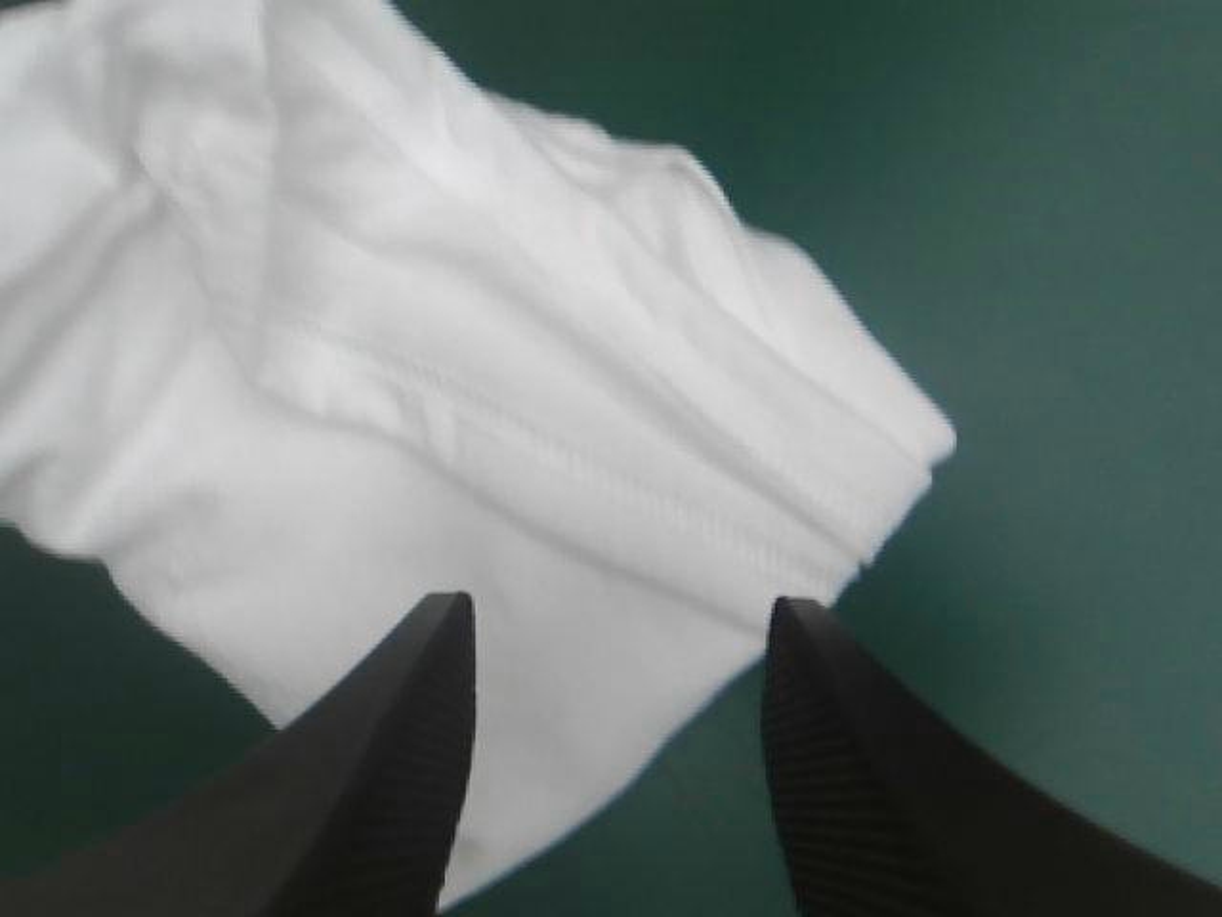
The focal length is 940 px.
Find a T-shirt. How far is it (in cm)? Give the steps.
Pixel: (442, 402)
Edges: (149, 620), (580, 121)
Span in the image = sqrt((580 - 149)**2 + (620 - 121)**2) = 659 px
Real span ~ 15.8 cm
Depth = focal length * real span / span in the image = 940 * 15.8 / 659 = 22.5 cm
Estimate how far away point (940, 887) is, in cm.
6.4
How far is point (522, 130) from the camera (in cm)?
22.5
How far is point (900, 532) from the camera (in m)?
0.199
